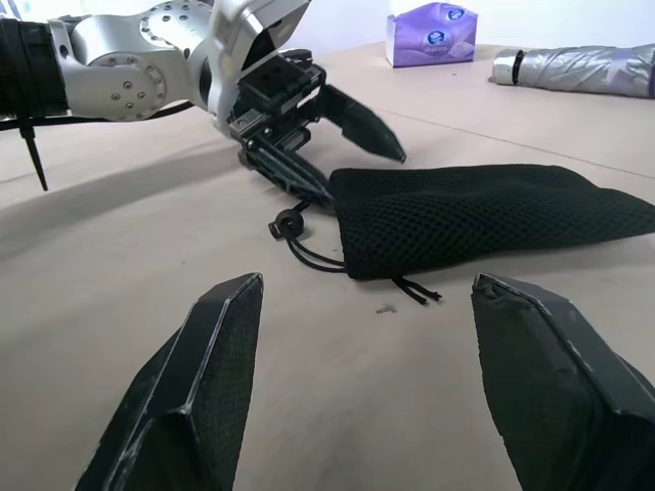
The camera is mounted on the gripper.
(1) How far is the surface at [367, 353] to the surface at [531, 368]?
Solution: About 8.1 centimeters
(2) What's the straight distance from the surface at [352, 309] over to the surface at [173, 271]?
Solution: About 9.3 centimeters
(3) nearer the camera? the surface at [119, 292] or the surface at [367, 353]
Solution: The surface at [367, 353]
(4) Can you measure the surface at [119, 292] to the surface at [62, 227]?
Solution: About 9.5 centimeters
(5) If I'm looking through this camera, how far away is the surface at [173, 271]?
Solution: About 20.0 centimeters
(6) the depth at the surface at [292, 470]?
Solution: About 11.4 centimeters
